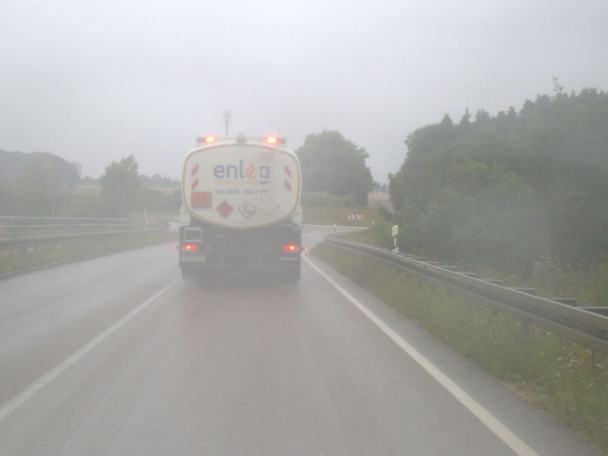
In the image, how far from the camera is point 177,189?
26.3m

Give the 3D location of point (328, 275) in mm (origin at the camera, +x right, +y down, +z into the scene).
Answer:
(476, 917, 26144)

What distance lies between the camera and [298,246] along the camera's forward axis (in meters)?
26.2

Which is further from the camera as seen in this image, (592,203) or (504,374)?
(592,203)

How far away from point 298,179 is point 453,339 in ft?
35.0

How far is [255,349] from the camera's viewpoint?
86.0ft

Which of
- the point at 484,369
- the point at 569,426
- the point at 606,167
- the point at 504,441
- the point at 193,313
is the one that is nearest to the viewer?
the point at 504,441

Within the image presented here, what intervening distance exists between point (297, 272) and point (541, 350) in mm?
13594

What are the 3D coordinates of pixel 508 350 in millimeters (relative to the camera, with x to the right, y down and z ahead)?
(2123, 1259, 14019)

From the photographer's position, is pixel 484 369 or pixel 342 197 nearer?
pixel 484 369

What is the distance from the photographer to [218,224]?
26227 millimetres

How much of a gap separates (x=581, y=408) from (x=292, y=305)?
16519 millimetres

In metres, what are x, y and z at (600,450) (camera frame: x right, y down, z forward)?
(1.96, 1.46, 8.94)

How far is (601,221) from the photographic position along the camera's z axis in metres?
32.5

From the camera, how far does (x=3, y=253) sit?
34.6 meters

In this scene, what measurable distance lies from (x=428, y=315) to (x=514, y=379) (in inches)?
275

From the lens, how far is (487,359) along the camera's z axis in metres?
13.9

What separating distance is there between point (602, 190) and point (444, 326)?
17580 millimetres

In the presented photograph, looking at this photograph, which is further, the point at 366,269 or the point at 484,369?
the point at 366,269

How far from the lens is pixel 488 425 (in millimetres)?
9672

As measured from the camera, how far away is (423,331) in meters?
17.6

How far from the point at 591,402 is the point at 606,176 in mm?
23278

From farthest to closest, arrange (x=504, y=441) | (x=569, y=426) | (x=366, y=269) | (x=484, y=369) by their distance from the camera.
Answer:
1. (x=366, y=269)
2. (x=484, y=369)
3. (x=569, y=426)
4. (x=504, y=441)
